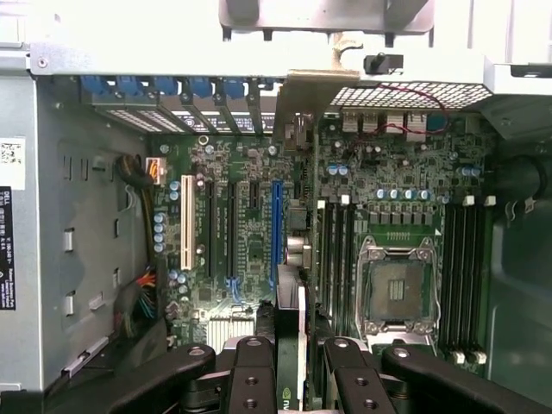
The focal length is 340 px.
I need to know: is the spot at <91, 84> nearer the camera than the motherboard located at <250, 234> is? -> yes
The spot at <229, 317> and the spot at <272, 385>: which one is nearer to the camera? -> spot at <272, 385>
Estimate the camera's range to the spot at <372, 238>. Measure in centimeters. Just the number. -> 32.1
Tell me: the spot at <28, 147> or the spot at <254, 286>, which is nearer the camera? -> spot at <28, 147>
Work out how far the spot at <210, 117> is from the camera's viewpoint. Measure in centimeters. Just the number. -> 24.7
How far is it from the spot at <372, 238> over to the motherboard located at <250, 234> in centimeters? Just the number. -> 11.5
